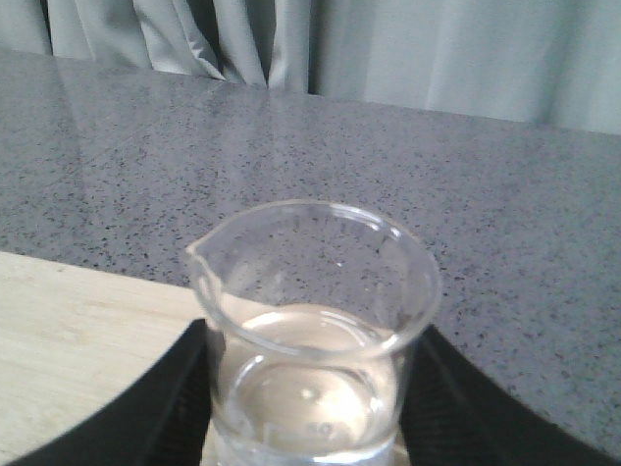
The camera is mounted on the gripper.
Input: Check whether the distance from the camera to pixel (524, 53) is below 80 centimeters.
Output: yes
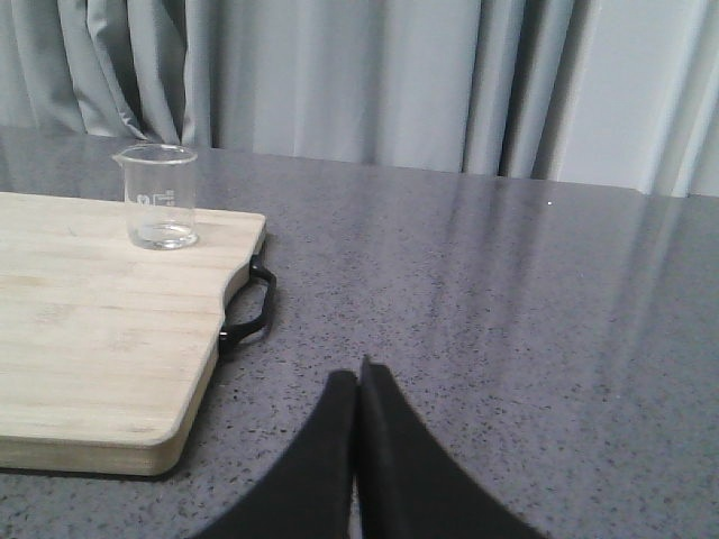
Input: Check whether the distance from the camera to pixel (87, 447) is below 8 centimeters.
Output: no
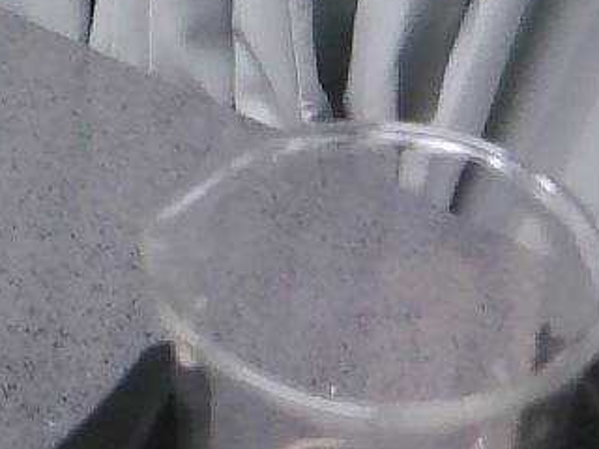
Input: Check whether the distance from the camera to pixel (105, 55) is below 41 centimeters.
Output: no
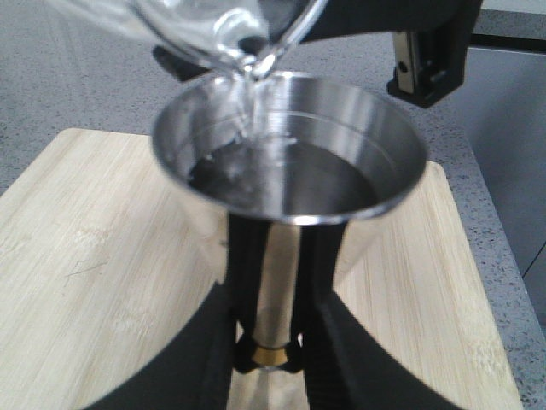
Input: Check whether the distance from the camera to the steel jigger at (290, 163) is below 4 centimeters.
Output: no
